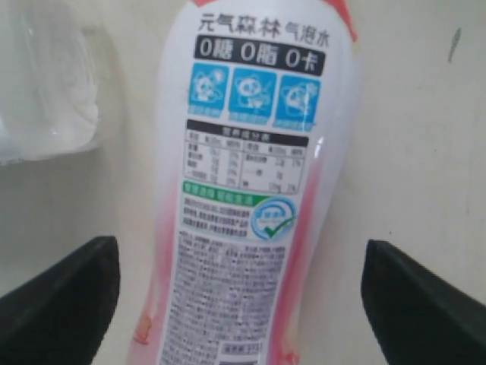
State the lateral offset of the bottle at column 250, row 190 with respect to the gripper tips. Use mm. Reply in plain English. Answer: It comes to 1 mm right.
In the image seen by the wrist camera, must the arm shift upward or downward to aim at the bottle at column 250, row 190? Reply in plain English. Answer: The gripper should go up.
